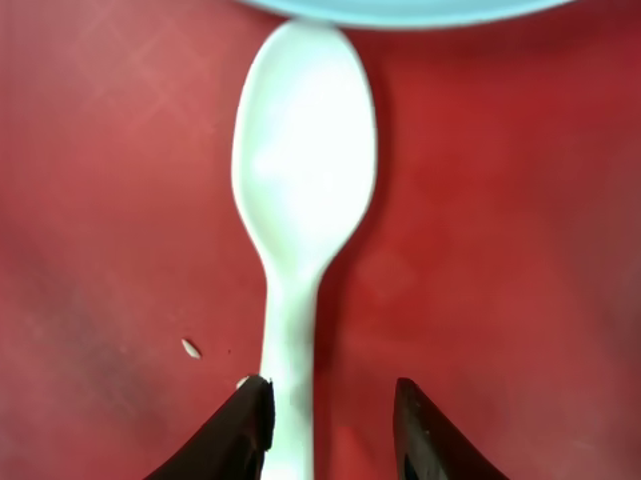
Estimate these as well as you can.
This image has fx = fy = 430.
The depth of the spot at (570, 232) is 0.104 meters.
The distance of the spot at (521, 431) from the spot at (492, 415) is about 0.009 meters.
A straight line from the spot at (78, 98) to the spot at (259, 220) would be 0.058 meters long.
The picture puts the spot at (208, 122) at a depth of 0.109 meters.
